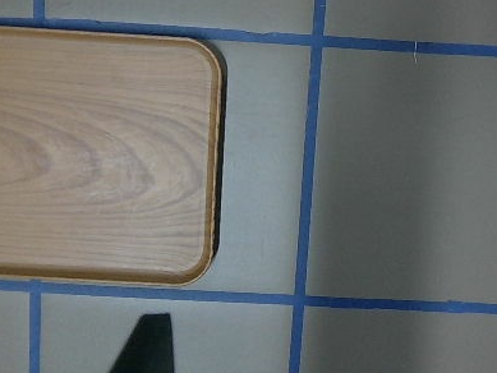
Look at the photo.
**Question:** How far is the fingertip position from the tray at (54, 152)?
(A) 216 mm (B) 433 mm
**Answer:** (B) 433 mm

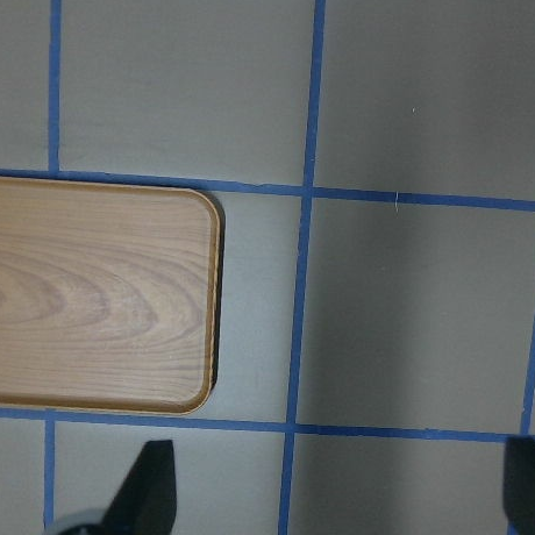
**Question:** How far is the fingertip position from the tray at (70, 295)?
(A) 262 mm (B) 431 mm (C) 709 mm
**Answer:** (B) 431 mm

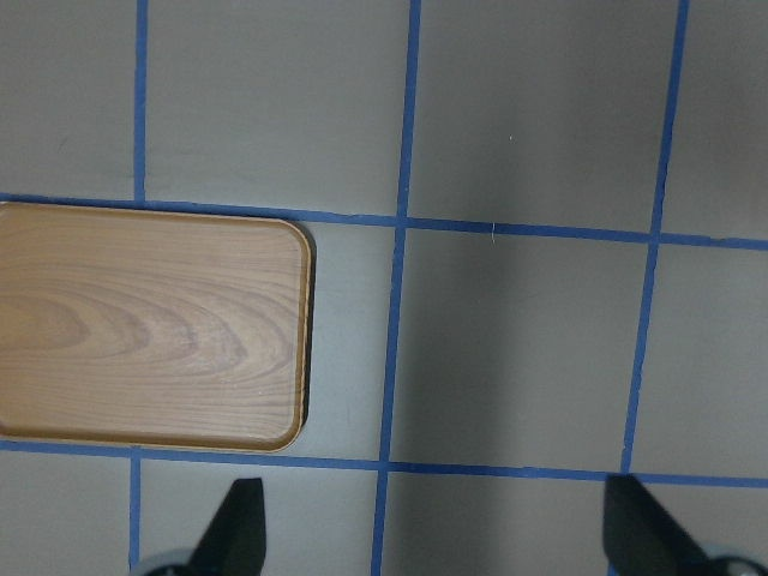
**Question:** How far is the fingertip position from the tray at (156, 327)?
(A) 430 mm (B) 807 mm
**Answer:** (A) 430 mm

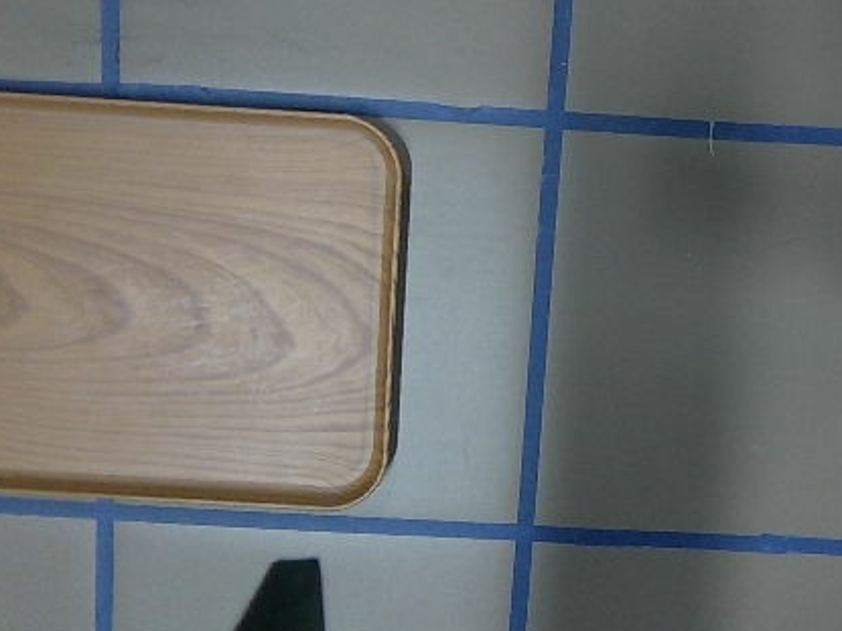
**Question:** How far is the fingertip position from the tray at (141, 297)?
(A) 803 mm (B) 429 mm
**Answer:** (B) 429 mm

